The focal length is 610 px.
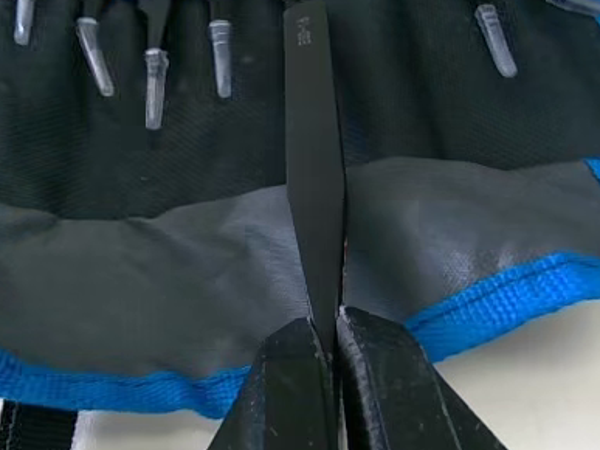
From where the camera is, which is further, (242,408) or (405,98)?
(405,98)

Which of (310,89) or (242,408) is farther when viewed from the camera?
(310,89)

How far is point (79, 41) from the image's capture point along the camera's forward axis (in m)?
0.167

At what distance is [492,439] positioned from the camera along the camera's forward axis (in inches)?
2.54

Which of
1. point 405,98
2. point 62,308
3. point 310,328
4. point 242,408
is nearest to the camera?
point 242,408

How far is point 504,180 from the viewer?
0.483 feet

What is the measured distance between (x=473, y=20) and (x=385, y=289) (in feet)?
0.297

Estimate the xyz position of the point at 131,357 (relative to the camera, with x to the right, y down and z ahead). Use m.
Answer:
(-0.035, 0.027, 0.124)

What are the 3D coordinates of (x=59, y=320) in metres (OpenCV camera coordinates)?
(-0.051, 0.020, 0.126)

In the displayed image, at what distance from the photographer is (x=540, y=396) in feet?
0.414

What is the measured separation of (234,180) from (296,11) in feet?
0.167

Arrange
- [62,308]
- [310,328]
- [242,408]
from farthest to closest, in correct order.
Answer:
[62,308] → [310,328] → [242,408]

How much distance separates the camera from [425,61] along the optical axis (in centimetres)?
16.9

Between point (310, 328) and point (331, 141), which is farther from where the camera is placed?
point (331, 141)

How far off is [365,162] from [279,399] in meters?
0.089

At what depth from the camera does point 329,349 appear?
9.7cm

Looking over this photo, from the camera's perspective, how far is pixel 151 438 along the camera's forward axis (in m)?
0.120

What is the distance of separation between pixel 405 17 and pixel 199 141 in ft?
0.227

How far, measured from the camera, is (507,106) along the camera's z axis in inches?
6.22

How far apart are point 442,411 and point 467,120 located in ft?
0.344

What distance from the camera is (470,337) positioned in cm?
12.2

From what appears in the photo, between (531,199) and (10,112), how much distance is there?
0.421 feet

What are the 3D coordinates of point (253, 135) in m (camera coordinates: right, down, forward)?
(-0.012, -0.022, 0.154)
